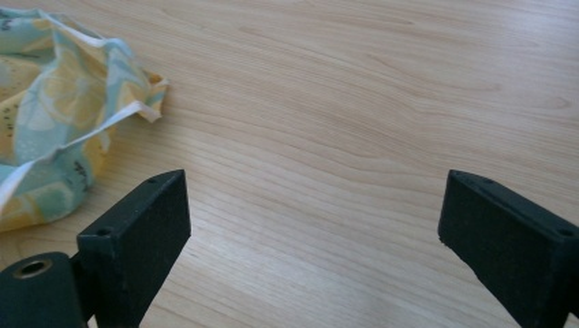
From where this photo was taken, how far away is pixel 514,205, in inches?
2.8in.

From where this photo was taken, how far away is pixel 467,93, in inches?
8.2in.

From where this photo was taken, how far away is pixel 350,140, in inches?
7.5in.

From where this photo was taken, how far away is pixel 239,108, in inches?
8.4in.

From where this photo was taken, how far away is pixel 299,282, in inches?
5.7in.

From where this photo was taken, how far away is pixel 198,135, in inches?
7.9in.

